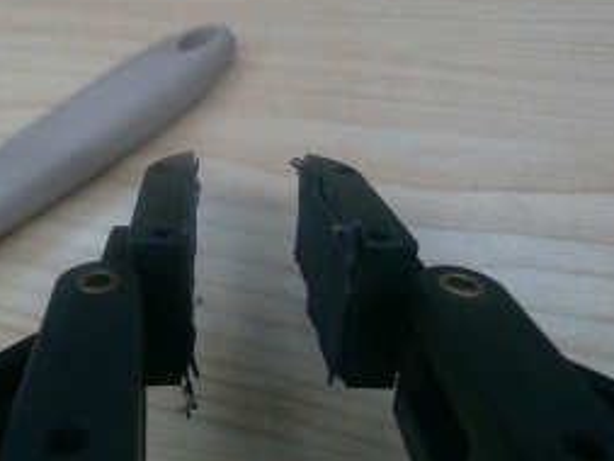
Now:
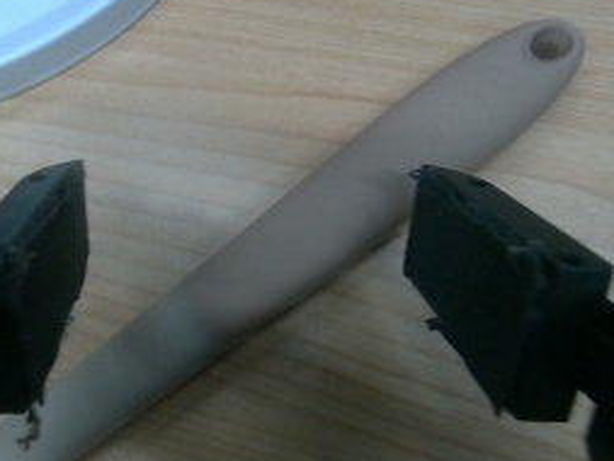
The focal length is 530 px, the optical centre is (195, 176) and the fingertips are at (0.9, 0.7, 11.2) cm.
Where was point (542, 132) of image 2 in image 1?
[211, 118]
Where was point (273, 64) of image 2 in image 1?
[9, 85]
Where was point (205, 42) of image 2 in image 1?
out of view
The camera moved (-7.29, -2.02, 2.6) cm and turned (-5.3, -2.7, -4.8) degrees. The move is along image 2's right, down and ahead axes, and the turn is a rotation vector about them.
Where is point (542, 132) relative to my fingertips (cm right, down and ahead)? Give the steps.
Match in image 1: (211, 118)
Lens distortion: small
With the camera's turn undone = (211, 118) rotated by (5.3, 2.7, 4.8) degrees = (243, 70)
Shift in x = 243 - 542 = -299 px
Pixels from centre = 243 - 195 = 48 px
Depth = (focal length × move right - pixels from centre × move ahead) / shift = (530 × (-7.29) - 48 × 2.6) / (-299) = (-3863.7 - 124.8) / (-299) = -3988.5 / (-299) = 13.3 cm
Right of the camera = (x - centre x) × depth / focal length = (542 - 195) × 13.3 / 530 = 8.7 cm
Down from the camera = (y - centre y) × depth / focal length = (132 - 176) × 13.3 / 530 = -1.1 cm
From the fingertips = (right, down, depth) - fingertips = (8.7, -1.1, 13.3) - (0.9, 0.7, 11.2) = (7.8, -1.8, 2.1) cm
Between the fingers? no
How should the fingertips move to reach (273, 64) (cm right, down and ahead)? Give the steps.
Match in image 1: (9, 85)
Lens distortion: small
With the camera's turn undone = (9, 85) rotated by (5.3, 2.7, 4.8) degrees = (43, 21)
Shift in x = 43 - 273 = -230 px
Pixels from centre = 43 - 195 = -152 px
Depth = (focal length × move right - pixels from centre × move ahead) / shift = (530 × (-7.29) - (-152) × 2.6) / (-230) = (-3863.7 - (-395.2)) / (-230) = -3468.5 / (-230) = 15.1 cm
Right of the camera = (x - centre x) × depth / focal length = (273 - 195) × 15.1 / 530 = 2.2 cm
Down from the camera = (y - centre y) × depth / focal length = (64 - 176) × 15.1 / 530 = -3.2 cm
From the fingertips = (right, down, depth) - fingertips = (2.2, -3.2, 15.1) - (0.9, 0.7, 11.2) = (1.3, -3.9, 3.9) cm
Between the fingers? no
